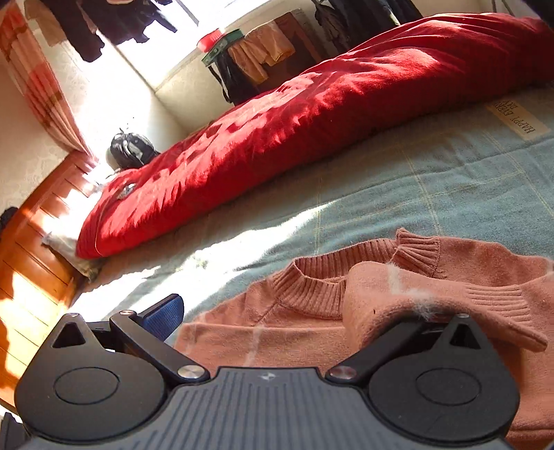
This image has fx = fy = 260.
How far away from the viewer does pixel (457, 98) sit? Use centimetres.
32.0
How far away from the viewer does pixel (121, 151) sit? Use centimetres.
153.1
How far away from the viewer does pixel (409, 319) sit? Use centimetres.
8.4
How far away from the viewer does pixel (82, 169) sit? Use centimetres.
127.2
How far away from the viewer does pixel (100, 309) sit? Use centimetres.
68.5
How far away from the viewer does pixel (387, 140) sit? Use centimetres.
40.3
